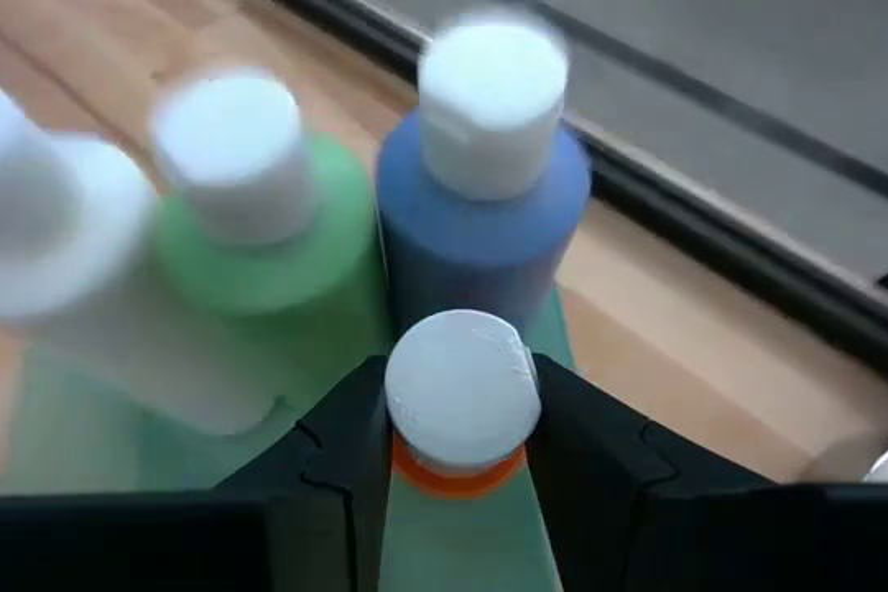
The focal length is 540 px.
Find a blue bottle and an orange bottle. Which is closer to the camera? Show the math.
Blue bottle: pixel (484, 198), depth ≈ 10.9 cm
Orange bottle: pixel (461, 403), depth ≈ 8.9 cm
Comparison: 8.9 < 10.9
Closer to the camera: orange bottle
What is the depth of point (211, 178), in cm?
9.1
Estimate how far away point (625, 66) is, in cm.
150.7
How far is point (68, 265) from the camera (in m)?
0.111
